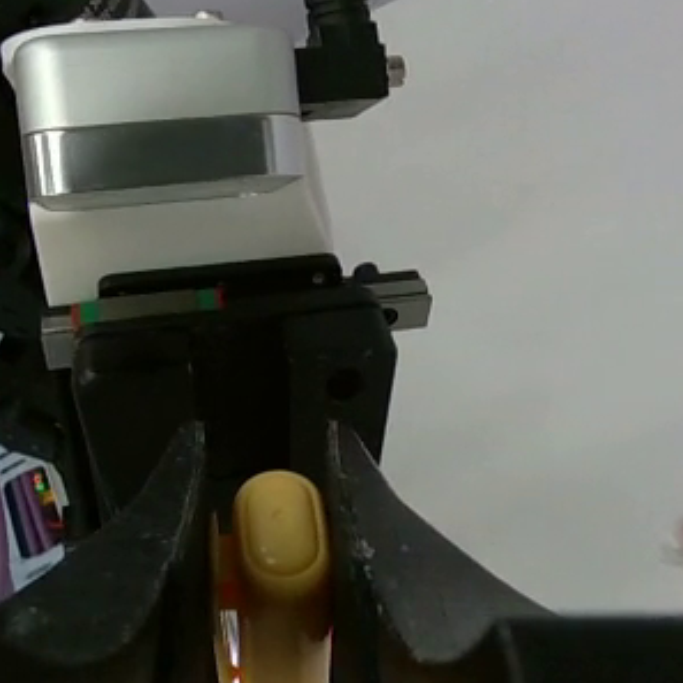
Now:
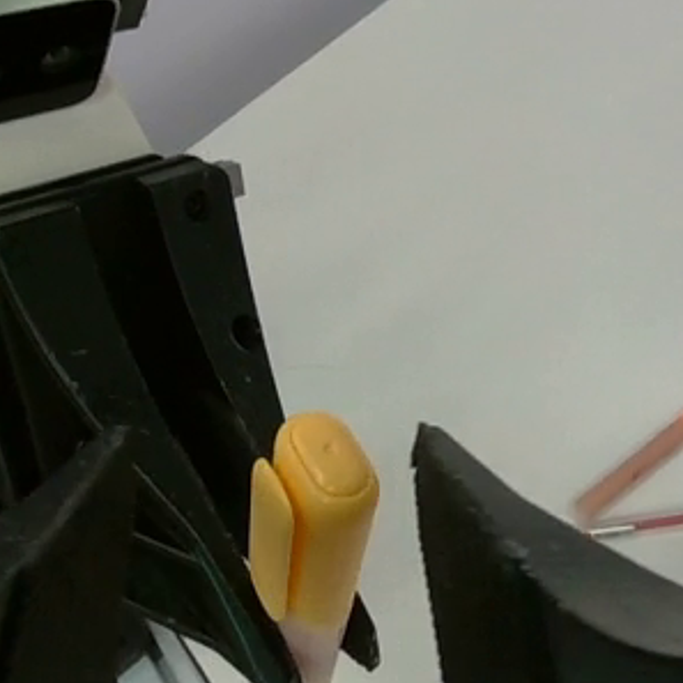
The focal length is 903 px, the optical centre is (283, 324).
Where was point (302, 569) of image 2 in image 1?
moved
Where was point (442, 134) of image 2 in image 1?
[619, 79]
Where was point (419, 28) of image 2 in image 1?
out of view
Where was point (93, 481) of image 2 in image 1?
on the gripper
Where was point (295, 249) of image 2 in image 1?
[432, 172]
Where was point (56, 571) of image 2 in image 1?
on the gripper
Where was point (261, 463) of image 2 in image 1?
moved
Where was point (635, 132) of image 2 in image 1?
out of view
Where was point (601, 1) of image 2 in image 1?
out of view
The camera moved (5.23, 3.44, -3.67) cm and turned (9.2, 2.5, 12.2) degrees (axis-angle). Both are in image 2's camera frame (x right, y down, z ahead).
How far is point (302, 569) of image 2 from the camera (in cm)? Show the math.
In image 1: it moved, so can't triangulate
Depth ~ 16.4 cm
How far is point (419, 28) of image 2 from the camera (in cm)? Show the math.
In image 1: out of view, so can't triangulate
Depth ~ 76.2 cm
